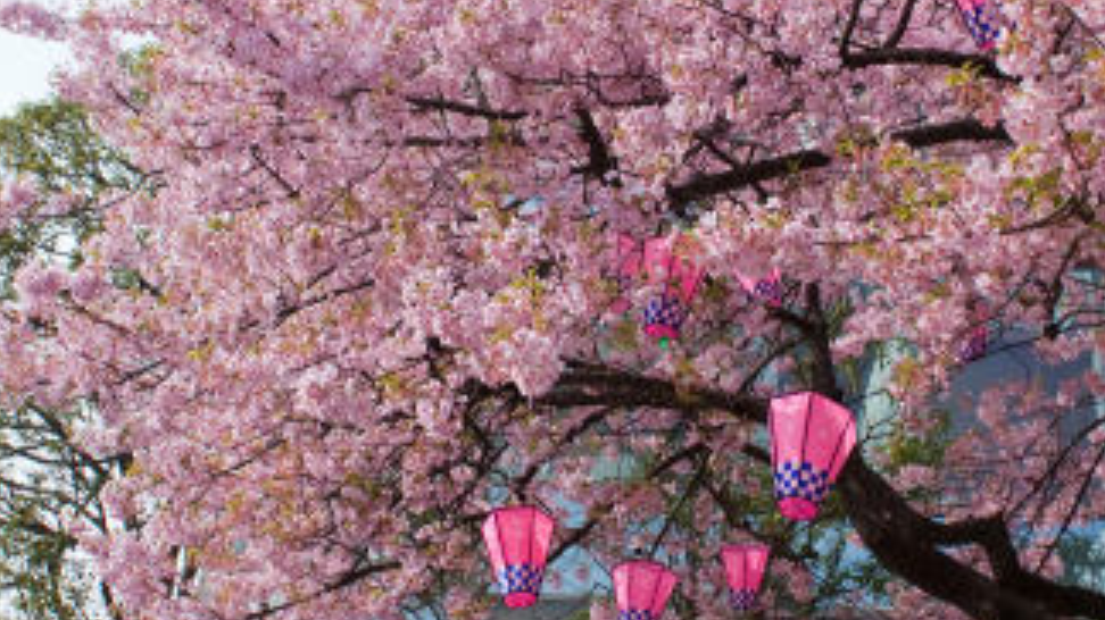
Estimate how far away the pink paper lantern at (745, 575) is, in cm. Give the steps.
Edges: (745, 543), (745, 609)
Physical size ≈ 38.1 cm
Size in pixels = 609 - 543 = 66 px
Focal length ≈ 1520 px
Distance from the camera = focal length × physical size / size in pixels = 1520 × 38.1 / 66 = 877.5 cm
